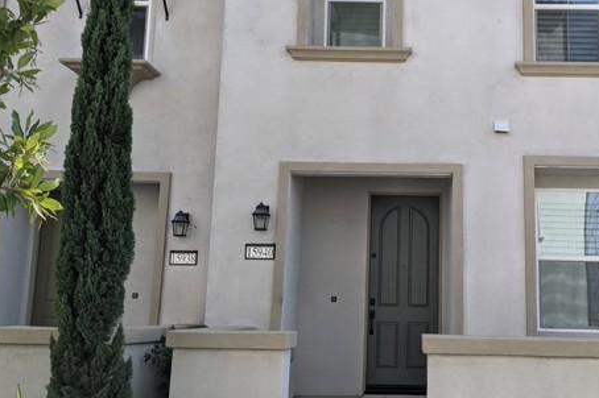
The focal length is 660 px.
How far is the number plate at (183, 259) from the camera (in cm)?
796.9
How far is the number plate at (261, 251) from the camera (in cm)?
733.8
